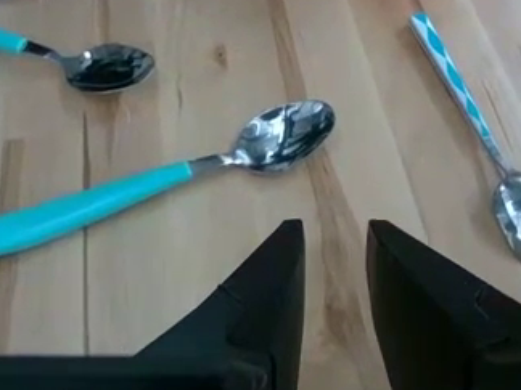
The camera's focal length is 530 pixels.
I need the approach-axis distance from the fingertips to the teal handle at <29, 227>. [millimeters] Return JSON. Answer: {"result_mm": 129}
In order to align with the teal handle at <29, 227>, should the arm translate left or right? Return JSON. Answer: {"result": "left"}
